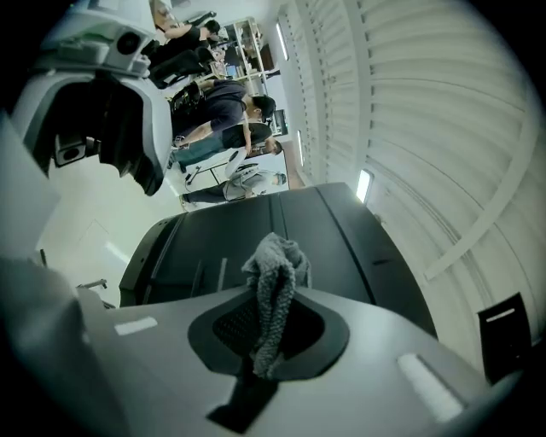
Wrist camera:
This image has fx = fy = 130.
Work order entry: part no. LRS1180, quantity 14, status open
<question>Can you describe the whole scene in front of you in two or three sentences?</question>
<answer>A grey textured cloth hangs over a dark opening in a pale grey surface, with a large dark, box-like object behind it. The view is turned on its side, so several people and some shelves appear sideways near the top, in a bright room with a pale floor. A white, ribbed ceiling with lit lamps fills the right side.</answer>
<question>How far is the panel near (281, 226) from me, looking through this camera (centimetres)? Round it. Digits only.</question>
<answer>28</answer>
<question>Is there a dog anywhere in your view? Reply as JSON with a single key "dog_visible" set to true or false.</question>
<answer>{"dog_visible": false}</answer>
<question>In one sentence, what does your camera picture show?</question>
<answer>It shows a wide-angle, sideways view of a bright workspace with people in the background and a grey cloth draped on a pale grey surface up close.</answer>
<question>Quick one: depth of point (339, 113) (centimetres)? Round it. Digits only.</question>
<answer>195</answer>
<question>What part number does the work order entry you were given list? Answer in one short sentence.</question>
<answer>The part number is LRS1180.</answer>
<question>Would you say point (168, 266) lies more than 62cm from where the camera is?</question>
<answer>no</answer>
